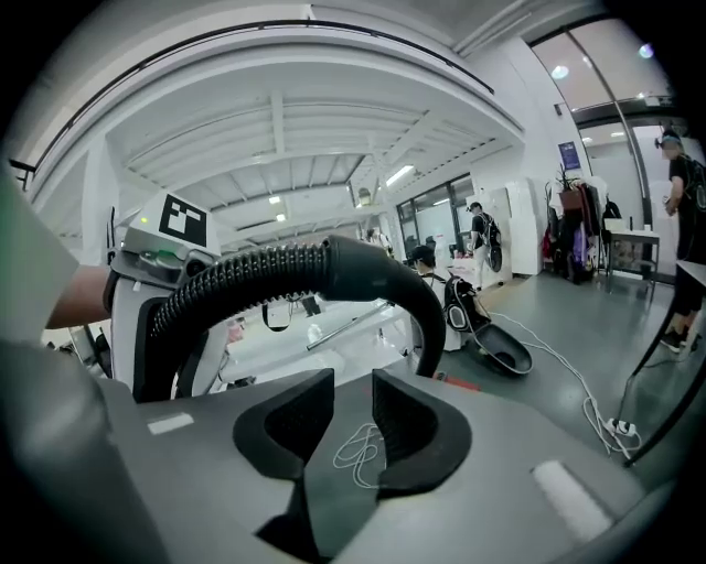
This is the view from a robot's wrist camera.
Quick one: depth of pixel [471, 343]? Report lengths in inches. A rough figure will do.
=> 47 in
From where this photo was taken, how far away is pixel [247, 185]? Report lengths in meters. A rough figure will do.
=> 1.07 m
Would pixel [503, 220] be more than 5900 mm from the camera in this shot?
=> no
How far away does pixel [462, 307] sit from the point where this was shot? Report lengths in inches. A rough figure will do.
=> 40 in
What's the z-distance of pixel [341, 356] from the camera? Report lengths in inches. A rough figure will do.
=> 67 in
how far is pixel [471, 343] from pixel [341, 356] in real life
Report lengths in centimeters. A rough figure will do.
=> 125 cm
